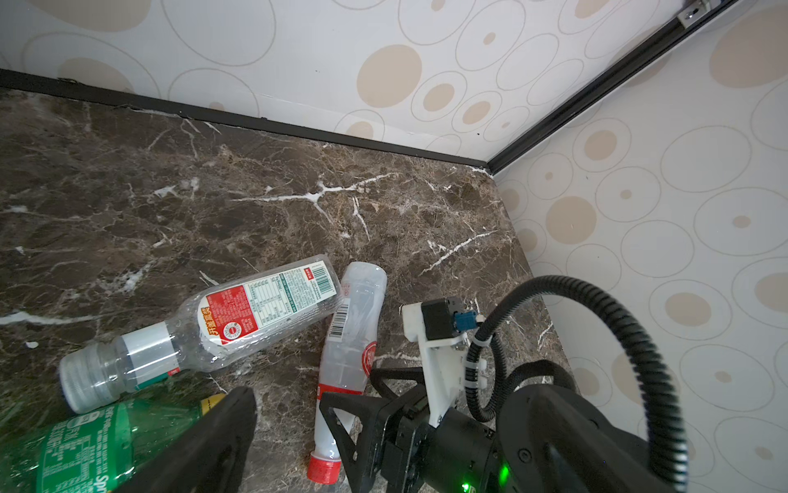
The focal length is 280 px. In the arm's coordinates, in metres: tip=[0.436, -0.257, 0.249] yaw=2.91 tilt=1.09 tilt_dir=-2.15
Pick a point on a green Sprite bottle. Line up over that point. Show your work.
Green Sprite bottle: pixel (80, 456)
Going straight down, the gripper lands at: (257, 409)
Error right in the image ≈ -0.103 m
Error up in the image ≈ -0.023 m
Image right, in the arm's axes = (cos(yaw), sin(yaw)) = (cos(2.91), sin(2.91)) = (-0.973, 0.230)
Image up, in the arm's axes = (-sin(yaw), cos(yaw)) = (-0.230, -0.973)
Move = error right * image right + error up * image up = -0.103 * (-0.973, 0.230) + (-0.023) * (-0.230, -0.973) = (0.106, -0.001) m
Target = tip + move = (0.436, -0.257) + (0.106, -0.001) = (0.542, -0.258) m
Length of the move = sqrt(0.106^2 + (-0.001)^2) = 0.106 m
Lined up before the move (within 0.02 m)? 0.106 >= 0.02, so no
